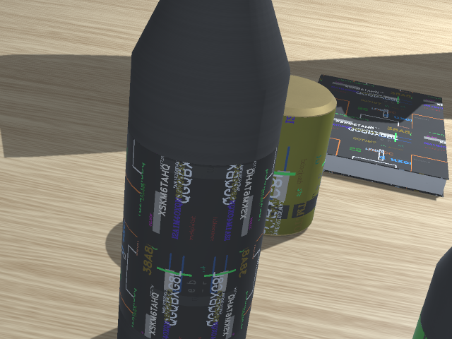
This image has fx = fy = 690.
distance from camera to the book near (387, 136)? I need it in centimetres.
=> I'd say 68.2 centimeters.
how far away is the spot at (277, 172) from the camera in this shot
I need it in centimetres.
=> The spot at (277, 172) sits about 50.5 centimeters away.
The spot at (125, 217) from the book near (387, 136), distance? I need it in centimetres.
=> 39.4 centimeters or so.
Can you estimate how far the spot at (208, 289) is from the spot at (234, 266)? I need it in centimetres.
=> roughly 1.7 centimeters
Tell me by how much the spot at (403, 6) is farther from the camera than the spot at (264, 132). I need it in centimetres.
=> About 91.8 centimeters.
Distance of the spot at (208, 289) from the lens? I need it in centimetres.
=> Its depth is about 34.8 centimeters.
